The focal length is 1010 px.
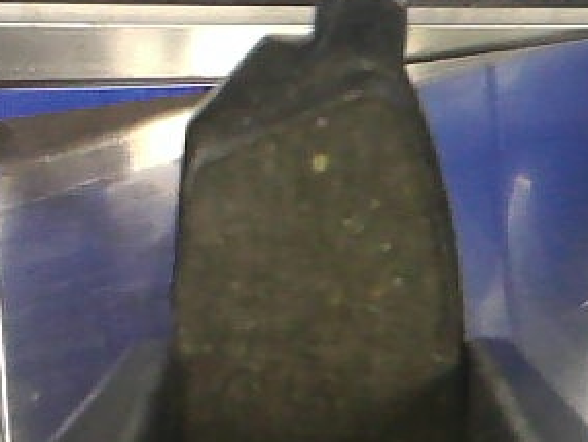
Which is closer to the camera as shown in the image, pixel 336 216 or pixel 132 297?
pixel 336 216

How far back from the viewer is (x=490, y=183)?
60.5 cm

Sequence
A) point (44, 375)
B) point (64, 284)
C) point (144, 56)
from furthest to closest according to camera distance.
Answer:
point (144, 56) > point (64, 284) > point (44, 375)

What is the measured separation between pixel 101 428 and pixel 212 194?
2.7 cm

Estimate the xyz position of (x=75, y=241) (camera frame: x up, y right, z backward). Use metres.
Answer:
(-0.011, -0.118, -0.551)

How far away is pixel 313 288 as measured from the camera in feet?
0.362

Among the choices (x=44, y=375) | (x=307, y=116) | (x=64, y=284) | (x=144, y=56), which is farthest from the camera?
(x=144, y=56)

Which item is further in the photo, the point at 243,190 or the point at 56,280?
the point at 56,280

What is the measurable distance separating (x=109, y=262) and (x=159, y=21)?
19.4cm

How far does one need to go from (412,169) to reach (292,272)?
0.056ft

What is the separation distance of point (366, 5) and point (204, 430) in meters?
0.052

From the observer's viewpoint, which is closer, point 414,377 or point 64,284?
point 414,377

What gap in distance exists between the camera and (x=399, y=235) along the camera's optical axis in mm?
110

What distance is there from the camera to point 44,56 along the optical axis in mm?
641

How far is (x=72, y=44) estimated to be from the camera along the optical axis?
642 mm

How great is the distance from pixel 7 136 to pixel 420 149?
55.8cm

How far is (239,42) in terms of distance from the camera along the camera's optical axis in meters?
0.682

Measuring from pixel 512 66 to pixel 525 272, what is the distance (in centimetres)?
22.4

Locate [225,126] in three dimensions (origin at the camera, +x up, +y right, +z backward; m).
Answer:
(0.010, -0.008, -0.110)

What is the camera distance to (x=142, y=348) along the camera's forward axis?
116 mm

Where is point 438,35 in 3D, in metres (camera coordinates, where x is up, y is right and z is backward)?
(0.138, 0.108, -0.746)

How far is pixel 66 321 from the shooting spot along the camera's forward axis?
0.501m

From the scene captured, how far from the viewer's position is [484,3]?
2.512 ft
